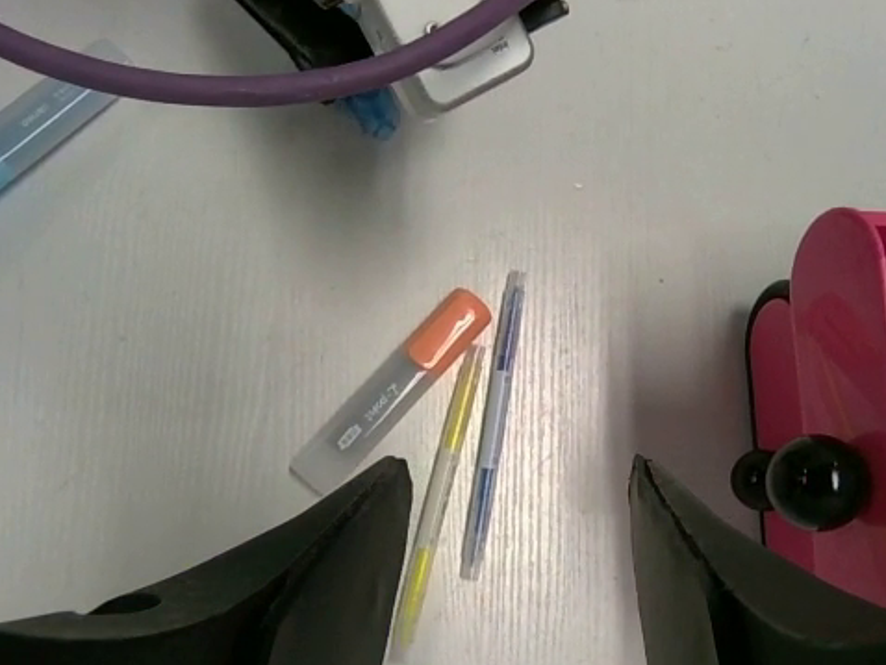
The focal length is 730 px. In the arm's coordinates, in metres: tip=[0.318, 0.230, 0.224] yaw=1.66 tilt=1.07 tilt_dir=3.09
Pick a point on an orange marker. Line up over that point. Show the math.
Orange marker: at (369, 414)
Where the gripper would land: (427, 500)
Error right in the image ≈ -0.029 m
Error up in the image ≈ 0.039 m
Image right, in the arm's axes = (cos(yaw), sin(yaw)) = (cos(1.66), sin(1.66)) = (-0.089, 0.996)
Image up, in the arm's axes = (-sin(yaw), cos(yaw)) = (-0.996, -0.089)
Move = error right × image right + error up × image up = -0.029 × (-0.089, 0.996) + 0.039 × (-0.996, -0.089) = (-0.036, -0.032) m
New position = tip + move = (0.318, 0.230) + (-0.036, -0.032) = (0.282, 0.198) m
Distance to move = √((-0.036)² + (-0.032)²) = 0.048 m
Already lined up (within 0.02 m)? 0.048 ≥ 0.02, so no
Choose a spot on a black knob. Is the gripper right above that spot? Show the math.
Black knob: at (818, 478)
Where the gripper would land: (427, 500)
Error right in the image ≈ 0.103 m
Error up in the image ≈ 0.005 m
Image right, in the arm's axes = (cos(yaw), sin(yaw)) = (cos(1.66), sin(1.66)) = (-0.089, 0.996)
Image up, in the arm's axes = (-sin(yaw), cos(yaw)) = (-0.996, -0.089)
Move = error right × image right + error up × image up = 0.103 × (-0.089, 0.996) + 0.005 × (-0.996, -0.089) = (-0.014, 0.102) m
New position = tip + move = (0.318, 0.230) + (-0.014, 0.102) = (0.304, 0.332) m
Distance to move = √((-0.014)² + 0.102²) = 0.103 m
Lined up (within 0.02 m)? 0.103 ≥ 0.02, so no
